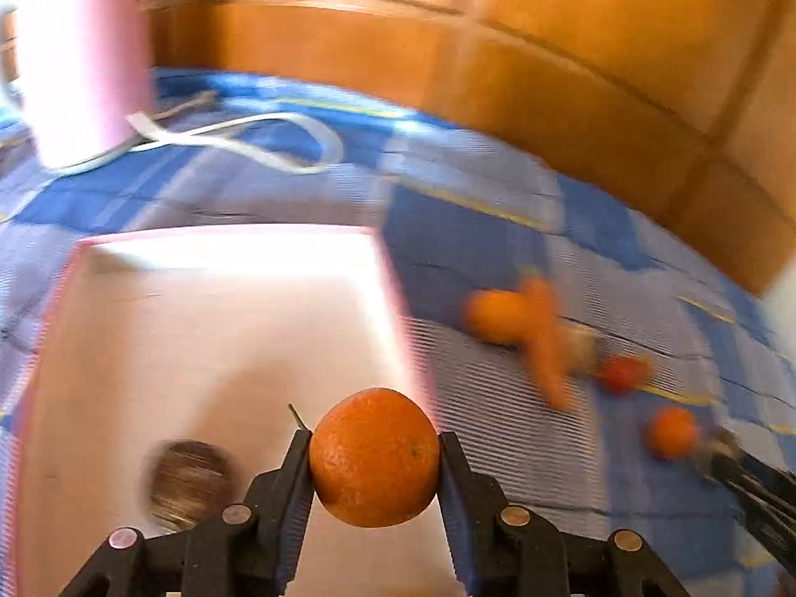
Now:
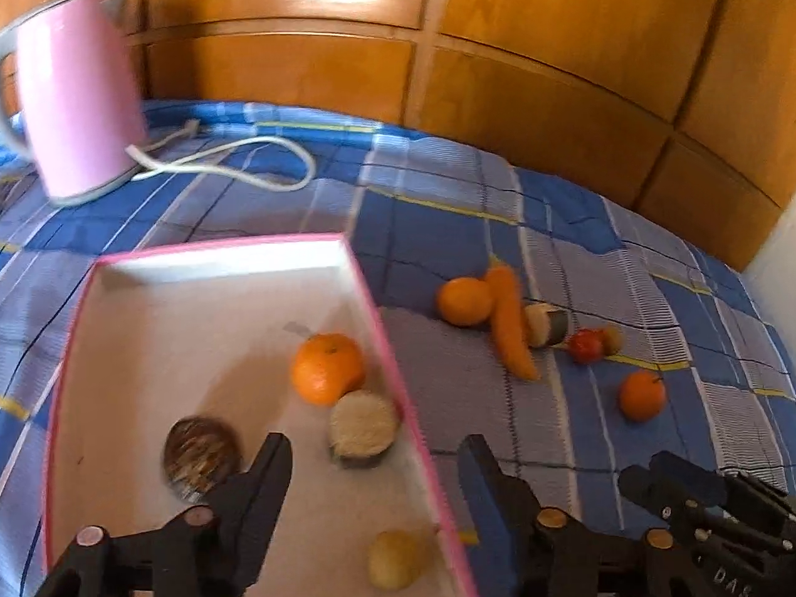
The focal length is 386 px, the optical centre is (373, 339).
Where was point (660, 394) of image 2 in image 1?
[689, 431]
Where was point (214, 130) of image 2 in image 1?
[230, 103]
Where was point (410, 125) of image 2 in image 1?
[442, 114]
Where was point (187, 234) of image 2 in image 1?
[191, 215]
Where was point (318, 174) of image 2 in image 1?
[341, 159]
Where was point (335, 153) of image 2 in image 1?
[362, 138]
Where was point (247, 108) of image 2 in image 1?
[267, 82]
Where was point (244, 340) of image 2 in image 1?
[246, 344]
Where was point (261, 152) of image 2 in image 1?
[279, 129]
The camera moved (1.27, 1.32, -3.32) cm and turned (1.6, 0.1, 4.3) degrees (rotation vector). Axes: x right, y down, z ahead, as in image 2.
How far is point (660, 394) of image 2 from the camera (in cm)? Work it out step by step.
In image 1: (689, 431)
Lens distortion: too large to triangulate
Depth by eye ~ 22.9 cm
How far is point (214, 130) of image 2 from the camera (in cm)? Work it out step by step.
In image 1: (230, 103)
Lens distortion: too large to triangulate
Depth by eye ~ 45.3 cm
